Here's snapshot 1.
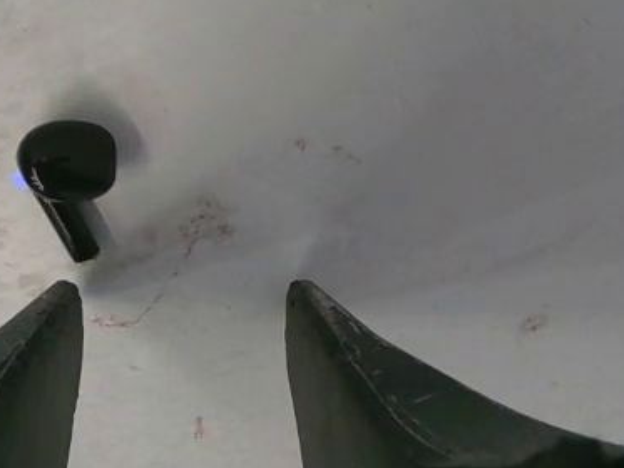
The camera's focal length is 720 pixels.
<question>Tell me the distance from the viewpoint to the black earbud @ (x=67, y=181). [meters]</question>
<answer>0.127</answer>
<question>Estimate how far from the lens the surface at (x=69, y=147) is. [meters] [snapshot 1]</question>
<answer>0.126</answer>
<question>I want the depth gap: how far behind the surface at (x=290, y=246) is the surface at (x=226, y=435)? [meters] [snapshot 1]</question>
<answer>0.026</answer>
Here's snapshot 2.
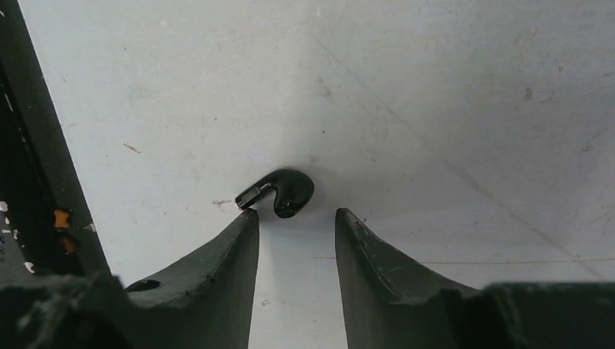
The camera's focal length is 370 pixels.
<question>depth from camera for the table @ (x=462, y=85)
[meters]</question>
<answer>0.125</answer>
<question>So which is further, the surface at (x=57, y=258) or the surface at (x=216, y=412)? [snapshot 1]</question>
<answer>surface at (x=216, y=412)</answer>
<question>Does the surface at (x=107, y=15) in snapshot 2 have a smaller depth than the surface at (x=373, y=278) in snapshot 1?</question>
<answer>yes</answer>
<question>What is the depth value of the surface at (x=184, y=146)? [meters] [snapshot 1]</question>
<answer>0.134</answer>
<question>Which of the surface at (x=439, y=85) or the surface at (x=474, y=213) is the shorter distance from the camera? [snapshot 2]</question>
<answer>surface at (x=439, y=85)</answer>
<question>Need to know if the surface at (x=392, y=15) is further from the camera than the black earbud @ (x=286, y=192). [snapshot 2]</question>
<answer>no</answer>
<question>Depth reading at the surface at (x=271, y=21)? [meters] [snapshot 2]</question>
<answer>0.116</answer>
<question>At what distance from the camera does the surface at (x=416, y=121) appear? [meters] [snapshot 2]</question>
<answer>0.131</answer>
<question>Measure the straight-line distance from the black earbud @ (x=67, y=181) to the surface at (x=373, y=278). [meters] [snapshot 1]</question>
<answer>0.065</answer>
